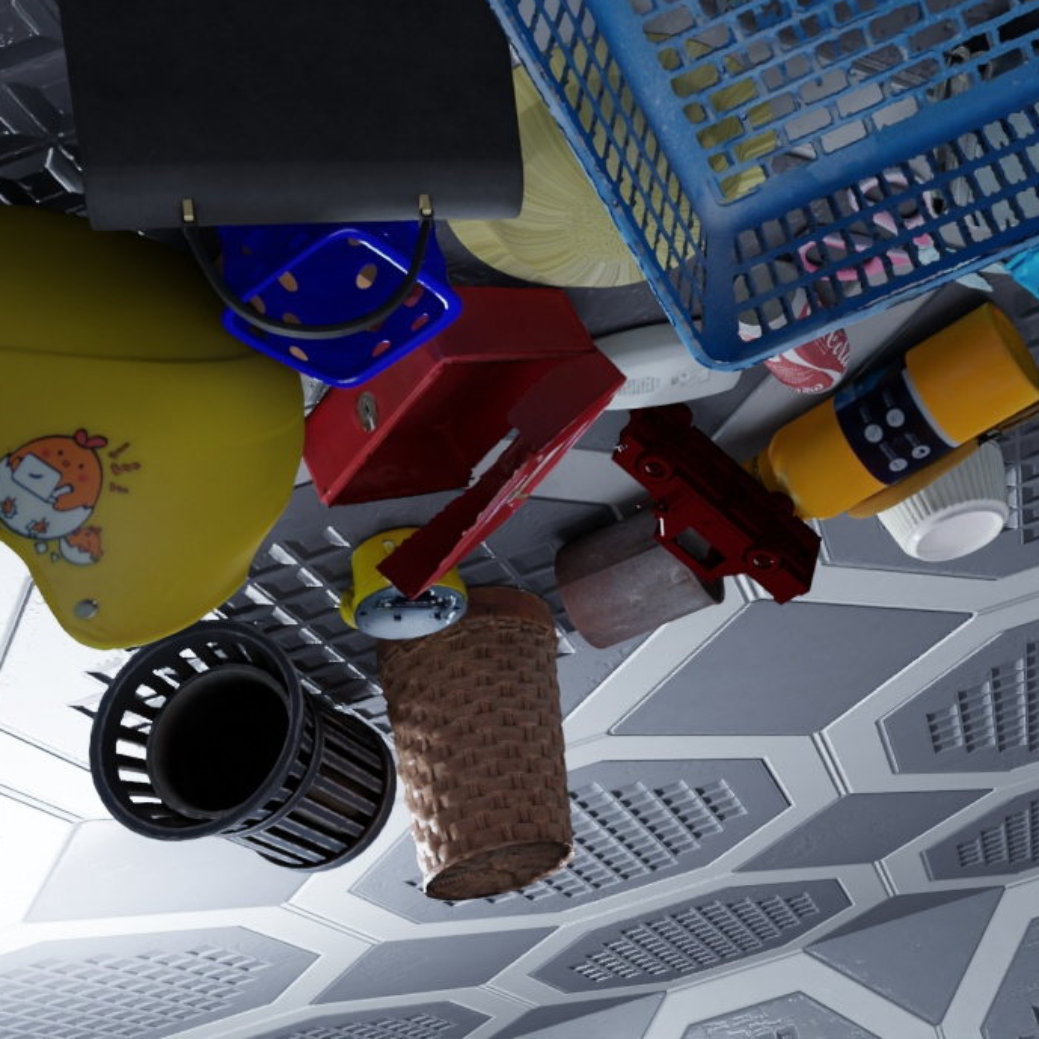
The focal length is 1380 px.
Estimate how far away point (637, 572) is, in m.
1.03
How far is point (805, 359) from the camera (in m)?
0.84
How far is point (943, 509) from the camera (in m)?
1.09
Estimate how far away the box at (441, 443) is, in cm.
81.8
